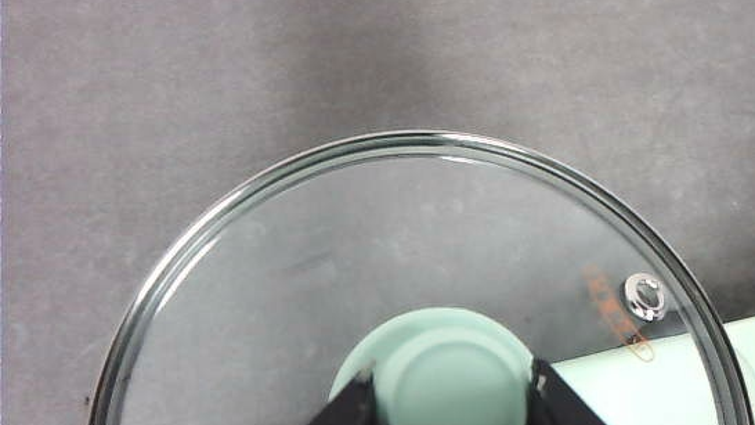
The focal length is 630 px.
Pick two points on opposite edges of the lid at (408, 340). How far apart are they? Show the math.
True size ~ 15.2 cm
Opposite edges: (110, 351), (721, 329)
Size in the image = sqrt((721 - 110)**2 + (351 - 329)**2) = 611 px
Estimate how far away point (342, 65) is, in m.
0.39
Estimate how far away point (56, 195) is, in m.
0.35
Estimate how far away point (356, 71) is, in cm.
39.2
